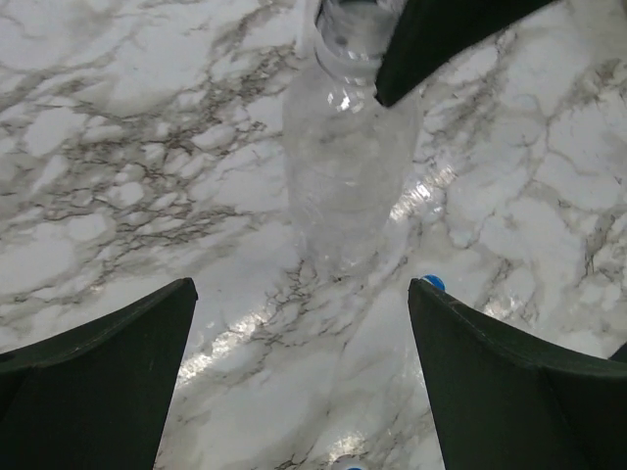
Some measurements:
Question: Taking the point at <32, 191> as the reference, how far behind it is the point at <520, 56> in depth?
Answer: 8.5 centimeters

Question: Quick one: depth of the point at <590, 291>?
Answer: 34.4 centimeters

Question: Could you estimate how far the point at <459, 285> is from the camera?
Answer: 33.6 centimeters

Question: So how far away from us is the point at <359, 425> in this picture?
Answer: 29.8 centimeters

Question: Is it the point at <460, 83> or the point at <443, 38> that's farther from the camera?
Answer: The point at <460, 83>

